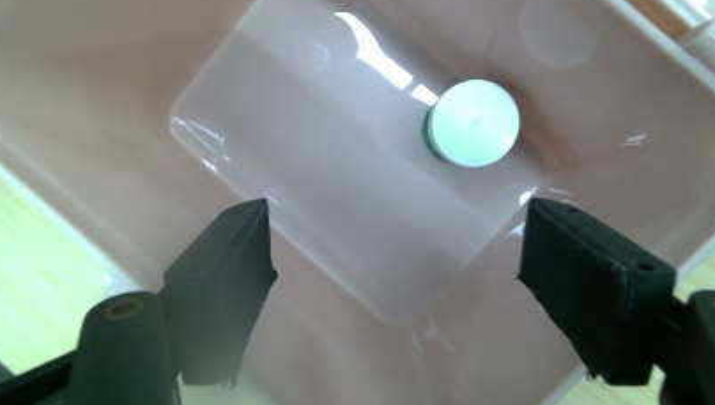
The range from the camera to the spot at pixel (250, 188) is 0.24 metres.
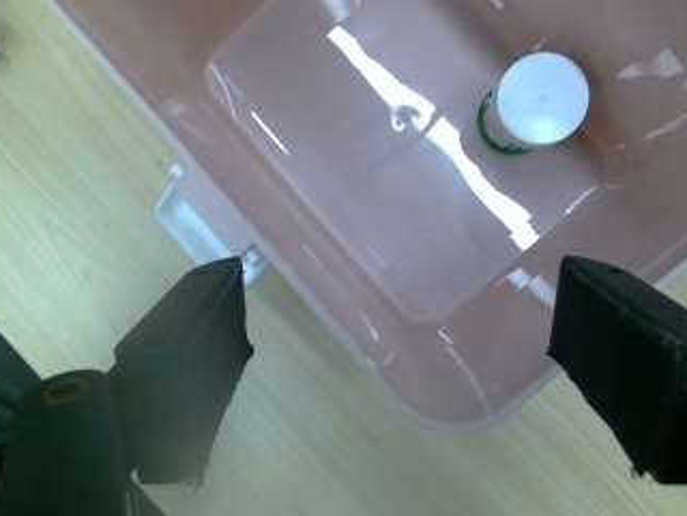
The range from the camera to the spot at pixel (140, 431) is 0.07 metres.
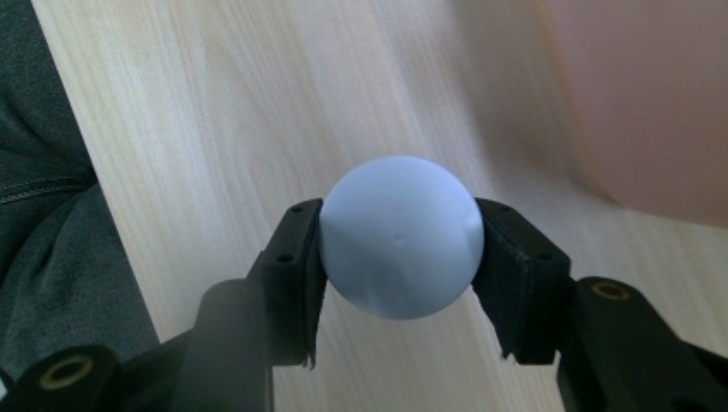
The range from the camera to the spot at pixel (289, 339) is 0.07 metres.
